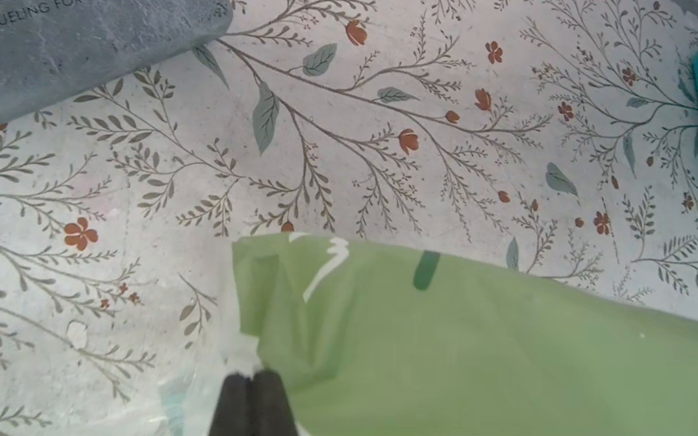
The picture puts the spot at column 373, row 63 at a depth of 11 in.
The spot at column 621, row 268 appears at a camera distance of 14 in.
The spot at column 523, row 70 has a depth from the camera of 14 in.
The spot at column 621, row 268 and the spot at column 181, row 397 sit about 12 in from each other.
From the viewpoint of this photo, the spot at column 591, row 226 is 14 in away.
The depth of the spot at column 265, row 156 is 10 in.
